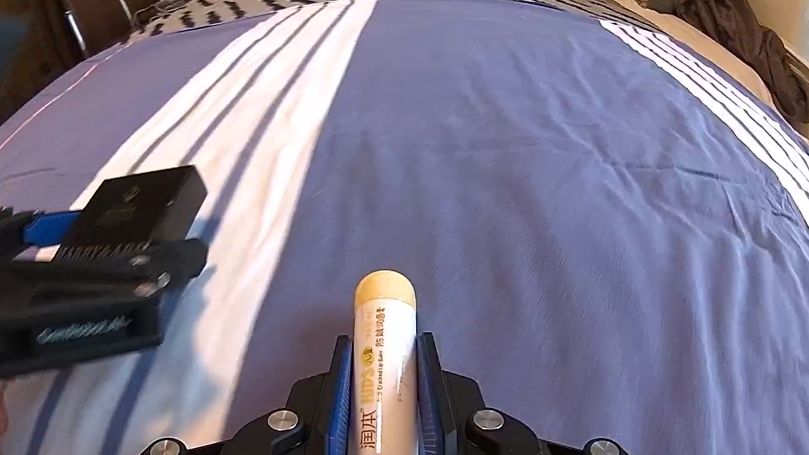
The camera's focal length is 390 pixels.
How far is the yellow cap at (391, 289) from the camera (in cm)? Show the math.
Real size ≈ 1.9 cm
Endpoints: (355, 289), (413, 289)
Apparent size = 413 - 355 = 58 px
Depth = focal length · real size / apparent size = 390 · 1.9 / 58 = 12.8 cm
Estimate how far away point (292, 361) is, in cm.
13.6
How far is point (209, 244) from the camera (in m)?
0.187
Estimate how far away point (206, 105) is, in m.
0.326
